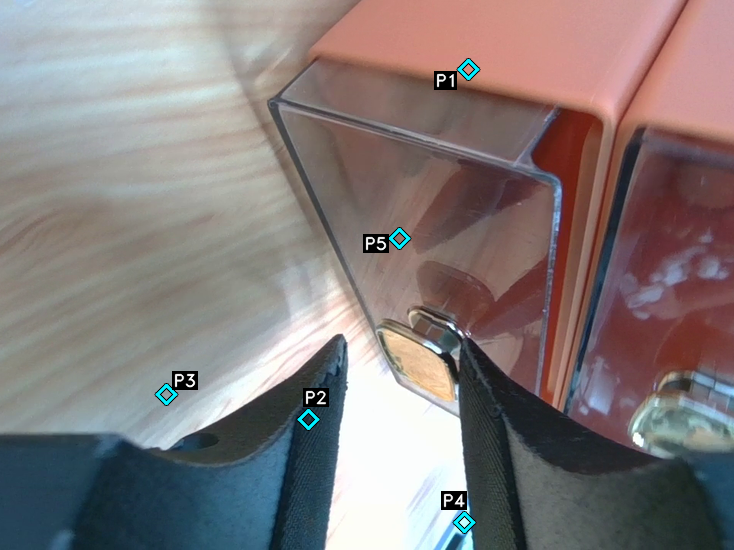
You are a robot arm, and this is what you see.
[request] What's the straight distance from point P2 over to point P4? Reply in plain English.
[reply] My estimate is 570 mm.
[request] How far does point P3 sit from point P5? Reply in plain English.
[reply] Around 70 mm, point to point.
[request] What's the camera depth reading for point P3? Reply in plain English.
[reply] Somewhere near 126 mm.
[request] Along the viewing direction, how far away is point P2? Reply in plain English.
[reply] Close to 87 mm.
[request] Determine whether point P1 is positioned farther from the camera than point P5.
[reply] no
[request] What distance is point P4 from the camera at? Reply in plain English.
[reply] 574 mm, roughly.
